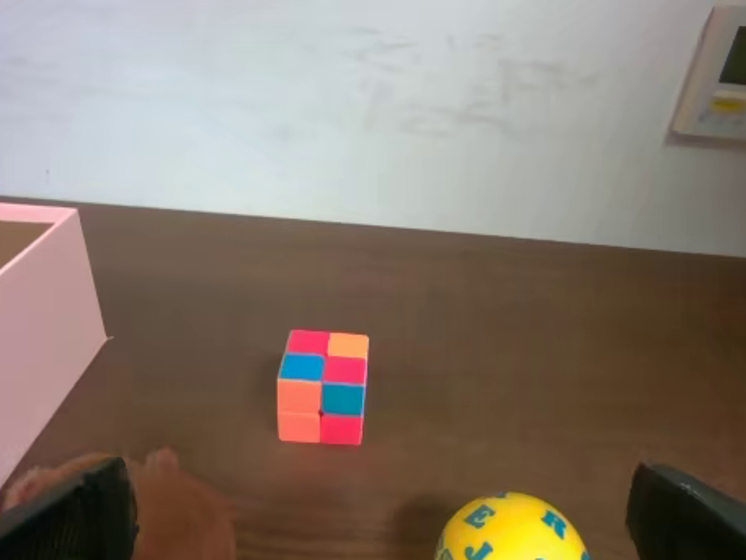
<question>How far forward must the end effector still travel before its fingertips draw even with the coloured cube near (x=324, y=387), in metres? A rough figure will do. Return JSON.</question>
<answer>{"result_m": 0.18}</answer>
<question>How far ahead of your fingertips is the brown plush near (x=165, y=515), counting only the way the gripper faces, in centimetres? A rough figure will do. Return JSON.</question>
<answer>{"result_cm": 13}</answer>
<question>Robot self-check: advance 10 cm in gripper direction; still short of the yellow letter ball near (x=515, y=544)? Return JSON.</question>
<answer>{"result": false}</answer>
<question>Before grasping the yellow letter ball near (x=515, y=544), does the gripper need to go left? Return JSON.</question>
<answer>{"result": false}</answer>
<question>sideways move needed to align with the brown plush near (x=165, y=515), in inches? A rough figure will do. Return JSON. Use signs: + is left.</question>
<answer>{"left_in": 5}</answer>
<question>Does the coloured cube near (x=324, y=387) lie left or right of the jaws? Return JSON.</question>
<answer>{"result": "left"}</answer>
